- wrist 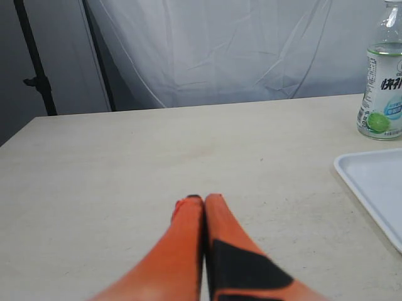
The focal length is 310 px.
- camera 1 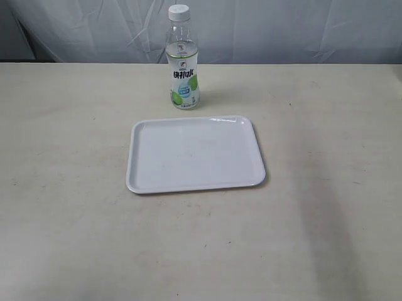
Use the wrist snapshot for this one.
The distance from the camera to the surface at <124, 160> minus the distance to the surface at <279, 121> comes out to -9 centimeters.
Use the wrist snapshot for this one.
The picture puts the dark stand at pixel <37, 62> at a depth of 75 centimeters.
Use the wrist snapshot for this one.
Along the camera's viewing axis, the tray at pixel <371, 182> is 43 centimeters out.
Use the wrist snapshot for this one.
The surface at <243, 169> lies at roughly 49 centimeters from the camera.
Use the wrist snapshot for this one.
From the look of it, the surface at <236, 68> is 77 centimeters from the camera.
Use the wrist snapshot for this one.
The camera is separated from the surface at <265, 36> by 73 centimeters.
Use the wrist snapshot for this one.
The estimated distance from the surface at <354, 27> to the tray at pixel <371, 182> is 45 centimeters.
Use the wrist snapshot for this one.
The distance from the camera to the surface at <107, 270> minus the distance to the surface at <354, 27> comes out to -39 centimeters.
